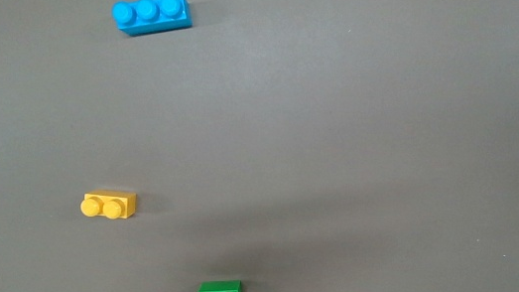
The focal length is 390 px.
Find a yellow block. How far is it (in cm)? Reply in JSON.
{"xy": [112, 204], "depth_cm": 54.9}
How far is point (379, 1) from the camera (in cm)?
54.6
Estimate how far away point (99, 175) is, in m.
0.589
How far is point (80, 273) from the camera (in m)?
0.618
